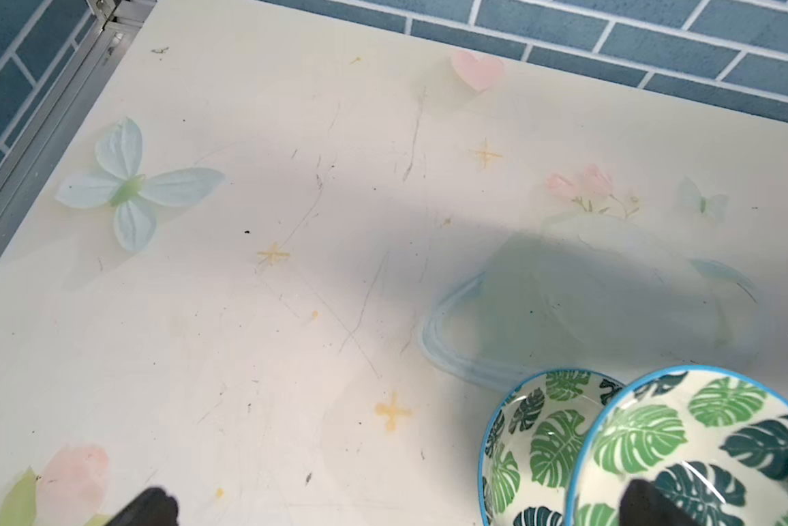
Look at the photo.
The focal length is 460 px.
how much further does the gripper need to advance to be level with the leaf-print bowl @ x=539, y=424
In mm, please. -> 104 mm
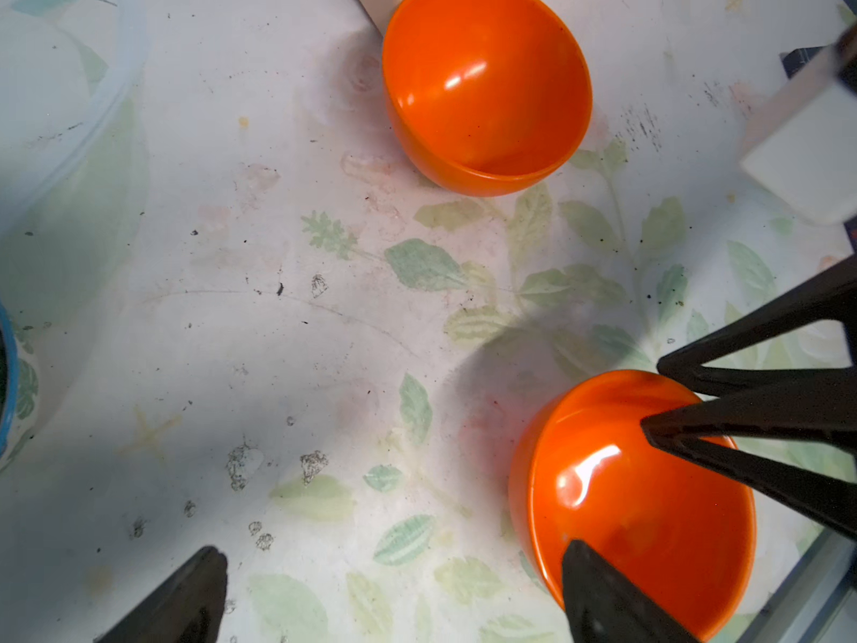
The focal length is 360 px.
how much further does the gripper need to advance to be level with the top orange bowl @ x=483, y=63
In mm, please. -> 196 mm
